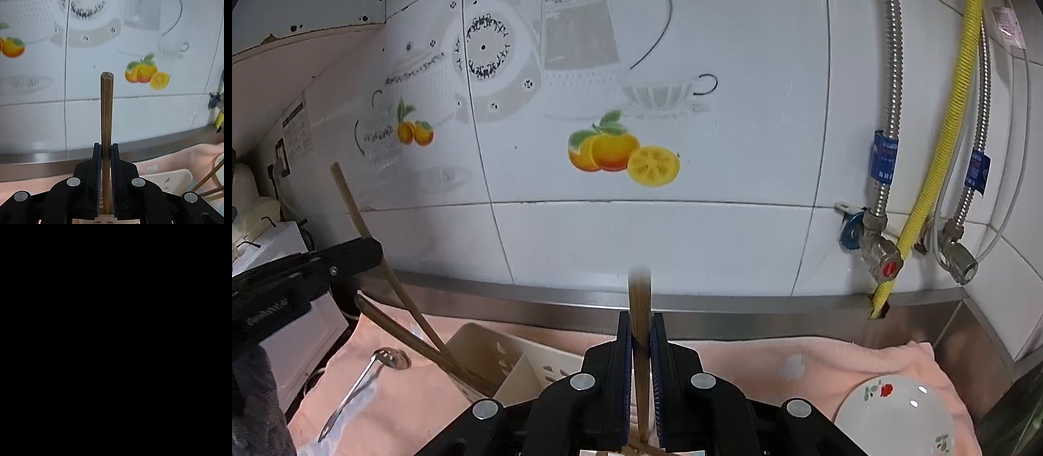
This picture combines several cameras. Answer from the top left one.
[request] What's the camera's distance to point (116,72) (centimeters)? Tell me briefly.
[reply] The depth is 27.6 centimetres.
[request] What's the camera's distance to the white slotted utensil holder seen at (168,176) (centimeters)? Tell me briefly.
[reply] The depth is 27.4 centimetres.
[request] What's the camera's distance to point (157,182) (centimeters)? Tell me briefly.
[reply] The depth is 27.4 centimetres.
[request] What's the camera's distance to point (76,88) (centimeters)? Tell me briefly.
[reply] The depth is 26.6 centimetres.
[request] What's the camera's distance to point (118,17) (centimeters)? Tell me briefly.
[reply] The depth is 22.6 centimetres.
[request] What's the camera's distance to point (133,112) (centimeters)? Tell me briefly.
[reply] The depth is 33.3 centimetres.
[request] Estimate the true distance between the white slotted utensil holder seen at (168,176) and point (157,182). Report lengths in centimeters. Tell me briefly.
[reply] It comes to 2.3 centimetres.
